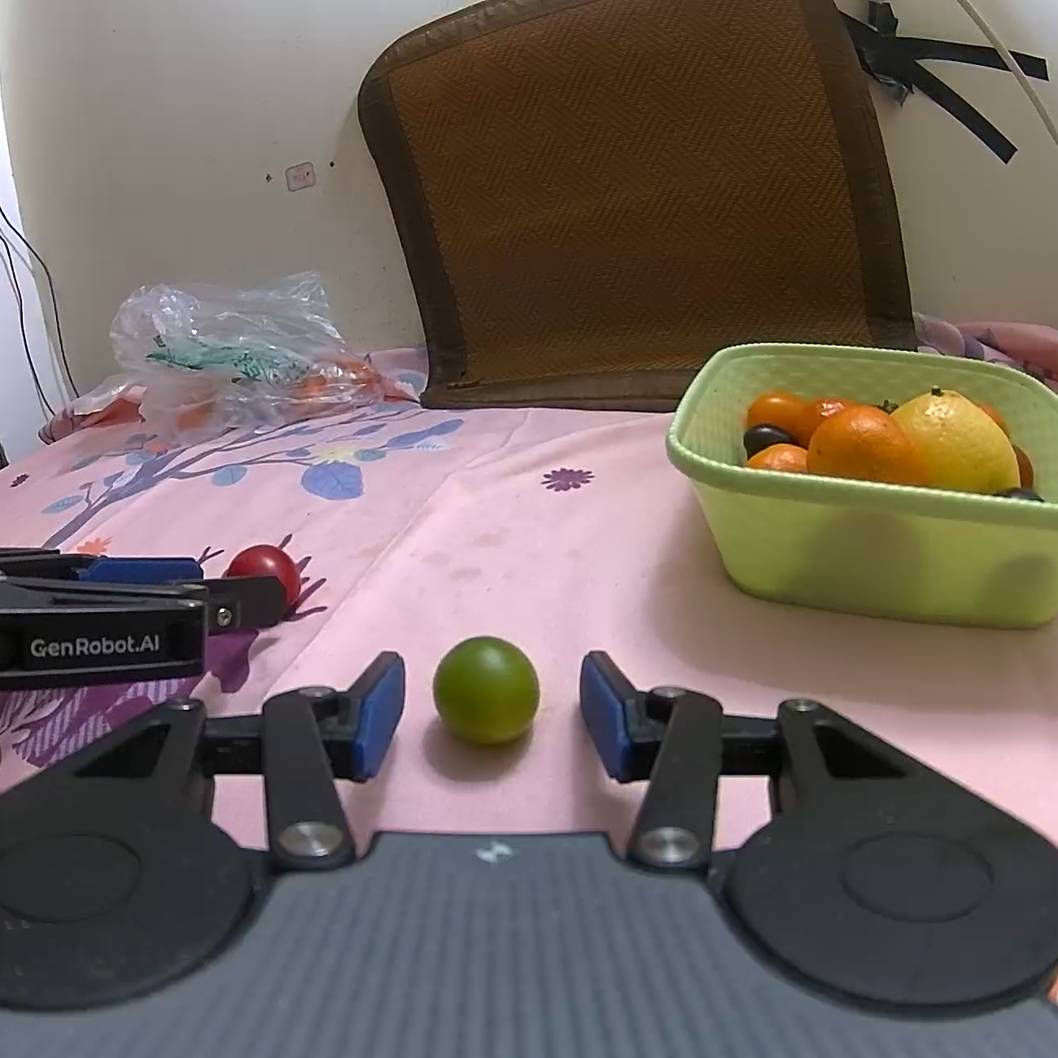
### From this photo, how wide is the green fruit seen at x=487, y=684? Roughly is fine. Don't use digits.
twenty-seven millimetres

